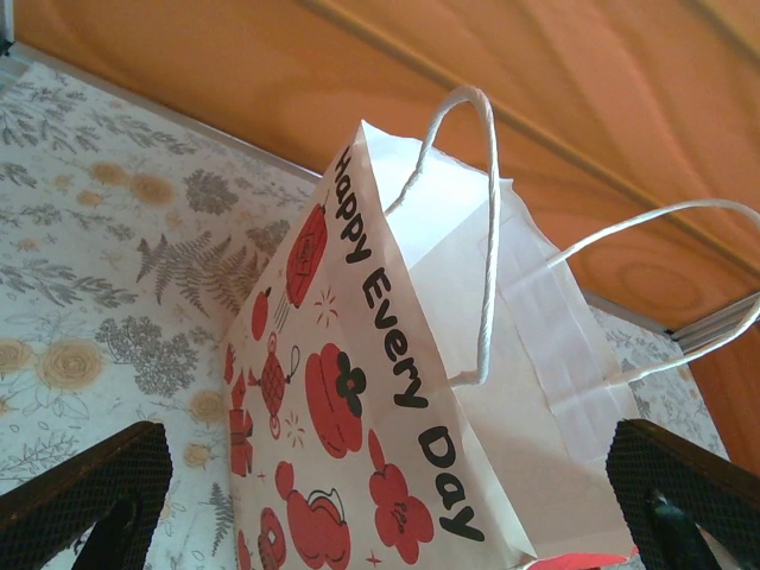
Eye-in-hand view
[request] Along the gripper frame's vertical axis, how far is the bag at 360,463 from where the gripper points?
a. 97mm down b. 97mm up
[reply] a
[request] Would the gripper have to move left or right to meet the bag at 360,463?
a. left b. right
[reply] a
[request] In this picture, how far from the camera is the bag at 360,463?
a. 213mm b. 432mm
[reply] a
